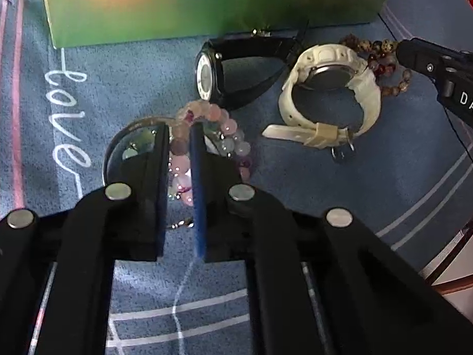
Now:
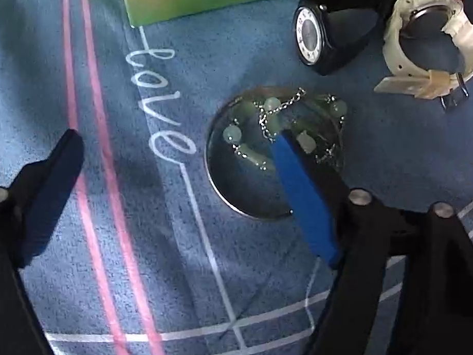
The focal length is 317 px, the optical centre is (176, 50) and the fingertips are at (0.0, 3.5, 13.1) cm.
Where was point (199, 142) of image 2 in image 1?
[94, 158]
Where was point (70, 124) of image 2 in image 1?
out of view
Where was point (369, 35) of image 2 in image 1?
[270, 82]
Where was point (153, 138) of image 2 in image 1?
[56, 149]
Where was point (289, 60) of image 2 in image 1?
[187, 97]
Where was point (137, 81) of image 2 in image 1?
[50, 97]
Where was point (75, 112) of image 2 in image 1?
out of view
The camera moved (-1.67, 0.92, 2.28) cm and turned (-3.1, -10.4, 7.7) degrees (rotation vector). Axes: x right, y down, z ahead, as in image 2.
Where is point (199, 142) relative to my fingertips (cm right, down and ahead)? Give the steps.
Same point in image 1: (94, 158)
Lens distortion: too large to triangulate
Depth by eye ≈ 13.7 cm
Right of the camera = (x - centre x) * depth / focal length = (199 - 176) * 13.7 / 317 = 1.0 cm
Down from the camera = (y - centre y) * depth / focal length = (142 - 50) * 13.7 / 317 = 4.0 cm
From the fingertips = (right, down, depth) - fingertips = (1.0, 4.0, 13.7) - (0.0, 3.5, 13.1) = (1.0, 0.5, 0.6) cm
Between the fingers? yes
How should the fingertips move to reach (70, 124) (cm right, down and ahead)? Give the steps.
Same point in image 1: out of view, so can't triangulate
Depth by eye ≈ 14.7 cm
Right of the camera ≈ -5.2 cm
Down from the camera ≈ 3.6 cm
From the fingertips = (right, down, depth) - fingertips = (-5.2, 3.6, 14.7) - (0.0, 3.5, 13.1) = (-5.2, 0.1, 1.6) cm
Between the fingers? no
